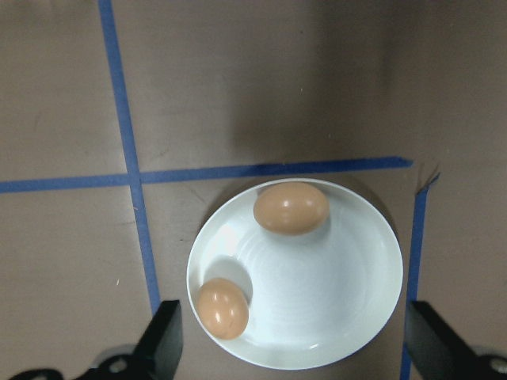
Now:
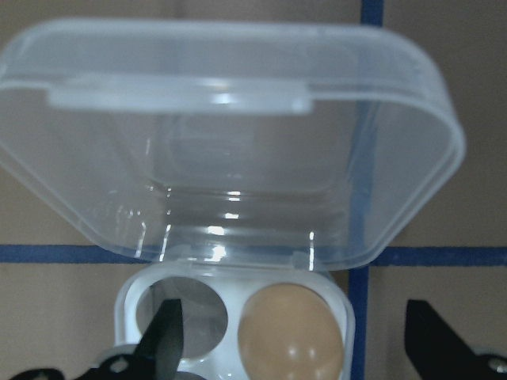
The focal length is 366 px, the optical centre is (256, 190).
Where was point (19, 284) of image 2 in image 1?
out of view
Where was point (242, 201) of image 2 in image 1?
out of view
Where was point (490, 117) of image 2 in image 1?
out of view
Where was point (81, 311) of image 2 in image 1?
out of view
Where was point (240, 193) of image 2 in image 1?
out of view
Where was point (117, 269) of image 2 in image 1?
out of view
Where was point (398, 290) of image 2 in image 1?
out of view
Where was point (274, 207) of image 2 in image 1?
out of view
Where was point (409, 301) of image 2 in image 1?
on the gripper
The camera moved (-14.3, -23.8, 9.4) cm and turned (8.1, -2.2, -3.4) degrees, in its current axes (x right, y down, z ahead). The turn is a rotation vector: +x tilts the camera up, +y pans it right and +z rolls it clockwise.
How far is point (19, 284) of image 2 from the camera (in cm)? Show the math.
Match in image 1: out of view, so can't triangulate
Depth by eye ≈ 18.9 cm
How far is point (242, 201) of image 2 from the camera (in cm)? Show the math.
Match in image 1: out of view, so can't triangulate
Depth by eye ≈ 17.4 cm
